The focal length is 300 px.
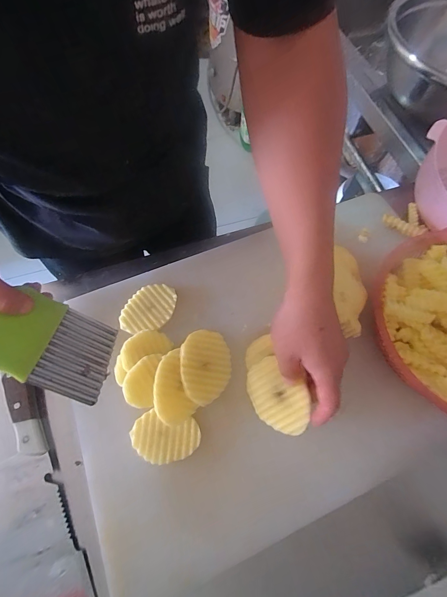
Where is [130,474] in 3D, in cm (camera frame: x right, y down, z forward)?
(-11.0, 20.7, 36.6)

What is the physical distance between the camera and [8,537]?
345 mm

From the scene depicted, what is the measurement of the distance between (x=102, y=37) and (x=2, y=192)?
0.218 meters

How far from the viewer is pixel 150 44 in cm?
34.3

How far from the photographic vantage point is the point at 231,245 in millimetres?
437

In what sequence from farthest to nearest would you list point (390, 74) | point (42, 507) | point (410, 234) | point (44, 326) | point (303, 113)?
1. point (390, 74)
2. point (410, 234)
3. point (42, 507)
4. point (44, 326)
5. point (303, 113)

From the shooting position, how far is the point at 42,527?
13.61 inches

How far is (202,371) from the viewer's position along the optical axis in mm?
371

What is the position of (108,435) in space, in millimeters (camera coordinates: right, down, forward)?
(-141, 166, 375)

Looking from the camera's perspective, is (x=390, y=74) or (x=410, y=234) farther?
(x=390, y=74)

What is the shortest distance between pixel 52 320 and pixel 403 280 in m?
0.435

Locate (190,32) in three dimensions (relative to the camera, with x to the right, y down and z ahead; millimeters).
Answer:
(-41, -326, 343)

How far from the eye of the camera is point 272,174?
28.1cm

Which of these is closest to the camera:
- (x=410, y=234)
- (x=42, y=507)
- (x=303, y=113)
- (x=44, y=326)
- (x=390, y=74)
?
(x=303, y=113)

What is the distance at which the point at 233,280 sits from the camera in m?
0.431

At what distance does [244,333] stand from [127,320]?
0.534 feet

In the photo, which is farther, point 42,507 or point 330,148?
point 42,507

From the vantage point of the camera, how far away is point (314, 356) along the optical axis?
291 mm

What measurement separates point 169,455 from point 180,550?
0.324 ft

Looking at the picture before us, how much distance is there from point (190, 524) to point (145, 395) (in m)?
0.155

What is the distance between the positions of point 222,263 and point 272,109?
21.9 cm

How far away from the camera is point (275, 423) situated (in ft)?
1.163

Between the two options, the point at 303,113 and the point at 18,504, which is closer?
the point at 303,113
